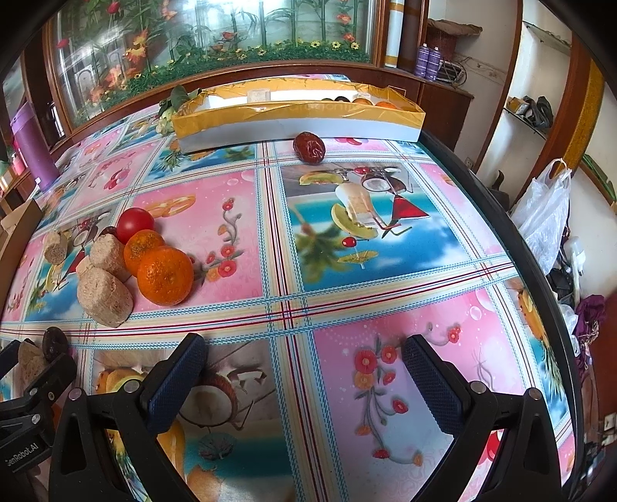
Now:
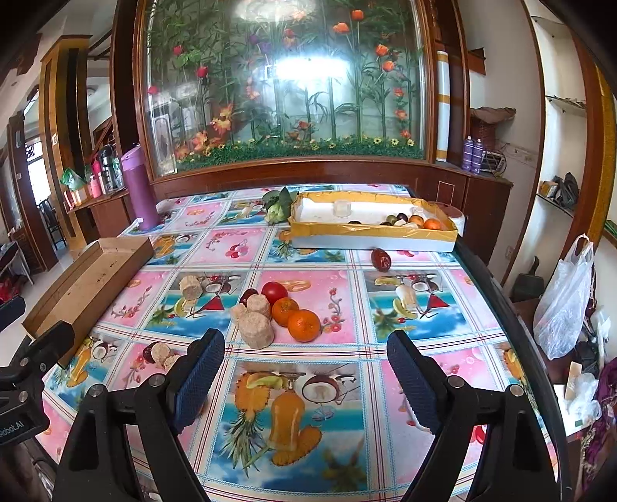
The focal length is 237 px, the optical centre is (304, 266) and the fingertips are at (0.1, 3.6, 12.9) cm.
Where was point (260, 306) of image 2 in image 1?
[104, 255]
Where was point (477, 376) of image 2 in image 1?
[490, 343]
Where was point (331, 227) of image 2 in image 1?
[229, 112]
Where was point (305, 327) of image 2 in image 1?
[158, 283]
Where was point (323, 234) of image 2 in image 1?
[219, 125]
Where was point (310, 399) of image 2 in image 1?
[190, 420]
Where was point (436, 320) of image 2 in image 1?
[410, 240]
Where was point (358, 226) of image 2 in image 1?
[270, 104]
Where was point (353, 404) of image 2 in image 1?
[265, 428]
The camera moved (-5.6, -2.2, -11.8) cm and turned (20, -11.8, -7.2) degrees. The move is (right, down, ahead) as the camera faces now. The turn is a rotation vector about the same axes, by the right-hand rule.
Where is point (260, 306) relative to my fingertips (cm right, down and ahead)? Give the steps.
Same point in image 1: (104, 255)
Lens distortion: too large to triangulate
Estimated depth ~ 25.1 cm
Right of the camera = (x - centre x) * depth / focal length = (260 - 304) * 25.1 / 237 = -4.7 cm
Down from the camera = (y - centre y) * depth / focal length = (306 - 266) * 25.1 / 237 = 4.2 cm
Offset = (right, down, depth) - fingertips = (-4.7, 4.2, 25.1) - (0.1, 3.6, 12.9) = (-4.8, 0.6, 12.2) cm
Between the fingers? no
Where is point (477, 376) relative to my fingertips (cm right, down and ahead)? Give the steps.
Same point in image 1: (490, 343)
Lens distortion: noticeable, but triangulation still works here
Corrected for the turn = (490, 343) rotated by (-20, 11.8, 7.2) degrees = (634, 534)
Parallax in y = 534 - 376 = 158 px
Pixels from centre = 534 - 266 = 268 px
Depth = (focal length * move down - pixels from centre * move ahead) / parallax = (237 * (-2.2) - 268 * (-11.8)) / 158 = (-521.4 - (-3162.4)) / 158 = 2641 / 158 = 16.7 cm
Right of the camera ~ 16.9 cm
Down from the camera ~ 10.7 cm
Offset = (right, down, depth) - fingertips = (16.9, 10.7, 16.7) - (0.1, 3.6, 12.9) = (16.8, 7.1, 3.8) cm
Between the fingers? no
